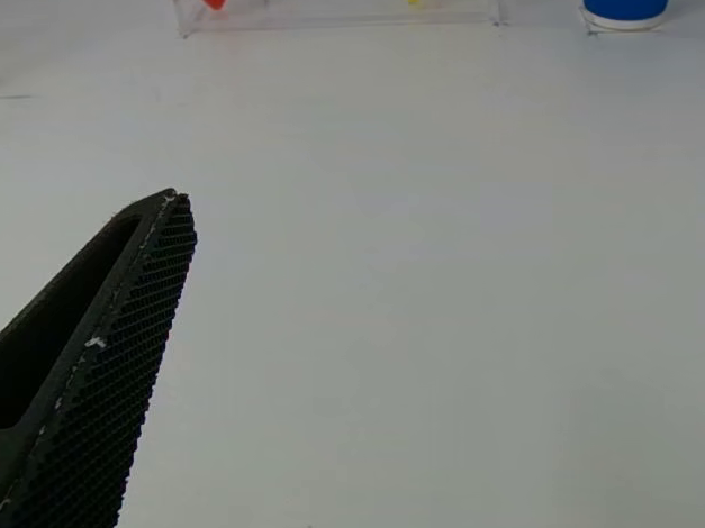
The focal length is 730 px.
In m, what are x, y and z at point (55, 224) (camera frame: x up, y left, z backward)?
(0.020, 0.147, -0.377)

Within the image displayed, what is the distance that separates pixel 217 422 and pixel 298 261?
9.1 cm

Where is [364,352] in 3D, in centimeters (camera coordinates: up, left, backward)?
(-3.4, -0.5, -29.1)

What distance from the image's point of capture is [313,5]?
55.1 centimetres

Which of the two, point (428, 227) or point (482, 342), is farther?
point (428, 227)

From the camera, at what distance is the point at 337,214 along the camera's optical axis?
1.188 feet

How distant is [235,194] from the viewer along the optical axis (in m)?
0.382

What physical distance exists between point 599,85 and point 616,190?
0.370 ft

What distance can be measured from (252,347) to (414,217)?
10.6cm

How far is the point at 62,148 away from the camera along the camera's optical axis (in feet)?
1.423

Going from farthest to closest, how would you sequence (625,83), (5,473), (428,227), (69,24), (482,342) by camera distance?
1. (69,24)
2. (625,83)
3. (428,227)
4. (482,342)
5. (5,473)

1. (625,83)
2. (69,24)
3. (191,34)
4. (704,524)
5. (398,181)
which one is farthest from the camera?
(69,24)

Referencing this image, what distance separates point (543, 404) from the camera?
262 mm

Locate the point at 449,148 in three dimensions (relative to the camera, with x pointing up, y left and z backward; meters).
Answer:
(0.064, -0.054, -0.399)

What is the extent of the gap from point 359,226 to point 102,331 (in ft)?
0.858

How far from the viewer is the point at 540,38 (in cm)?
50.0

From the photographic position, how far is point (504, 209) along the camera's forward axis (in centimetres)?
35.3

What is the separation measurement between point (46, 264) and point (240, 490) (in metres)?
0.165

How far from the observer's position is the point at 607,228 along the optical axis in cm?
33.5

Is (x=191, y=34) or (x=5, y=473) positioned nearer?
(x=5, y=473)

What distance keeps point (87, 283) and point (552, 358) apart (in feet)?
0.692

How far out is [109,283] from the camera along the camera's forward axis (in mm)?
102

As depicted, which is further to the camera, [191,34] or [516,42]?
[191,34]
